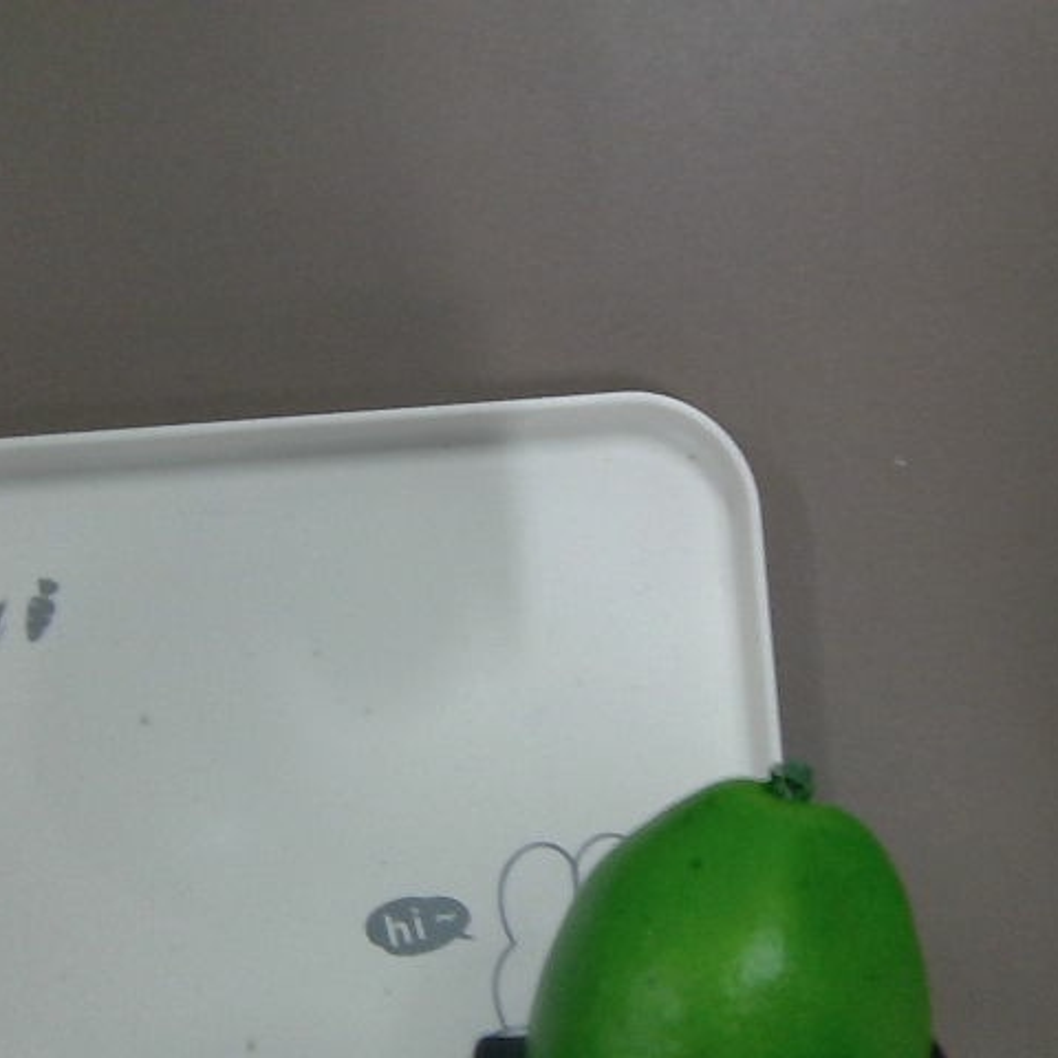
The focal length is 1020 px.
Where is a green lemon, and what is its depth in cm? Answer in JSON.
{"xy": [741, 931], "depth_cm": 13.4}
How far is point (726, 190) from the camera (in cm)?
28.8
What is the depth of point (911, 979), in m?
0.147
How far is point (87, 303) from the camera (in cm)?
27.4
